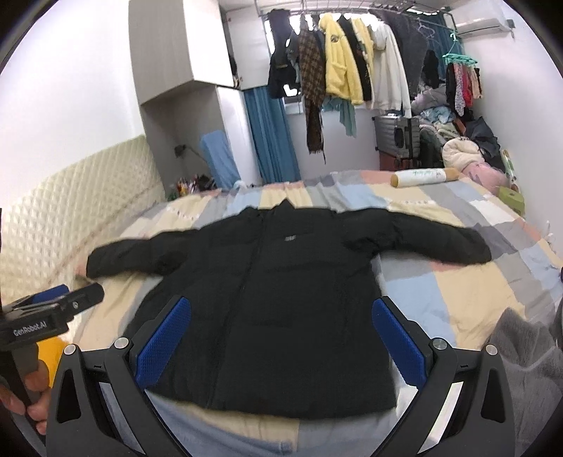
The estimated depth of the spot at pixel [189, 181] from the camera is 64.6 in.
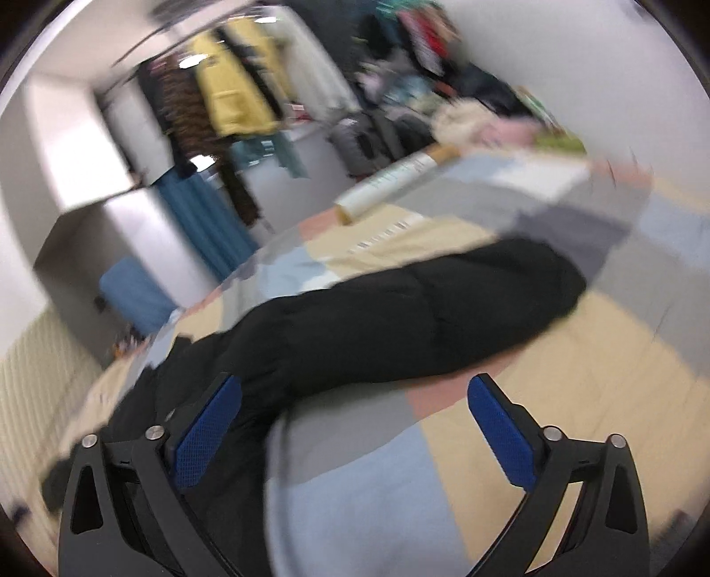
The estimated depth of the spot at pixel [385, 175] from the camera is 26.4 in.
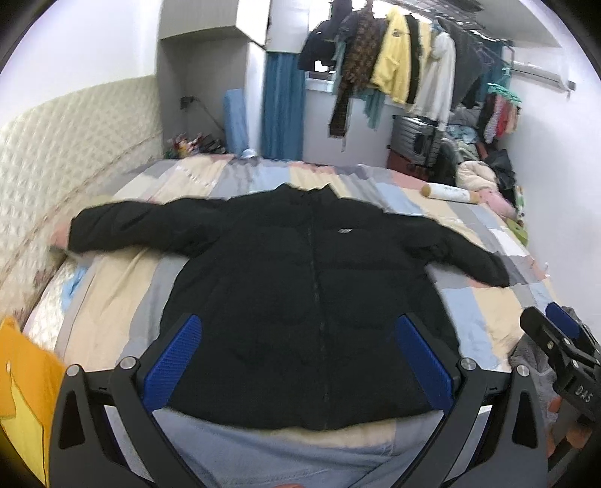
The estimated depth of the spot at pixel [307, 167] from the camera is 39.5 in.
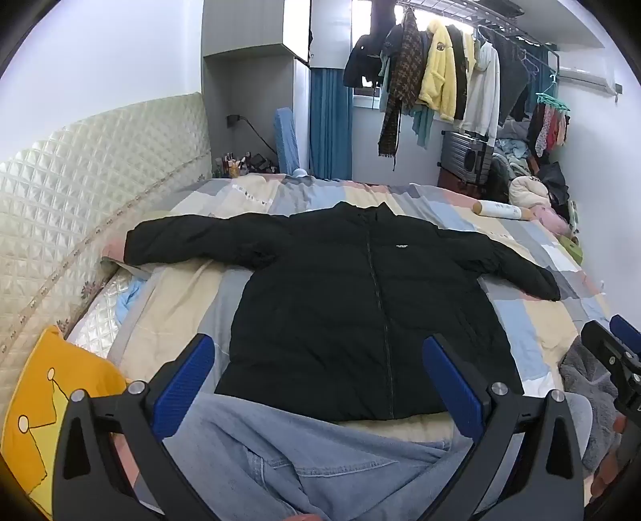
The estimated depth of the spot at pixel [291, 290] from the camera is 20.3 in.
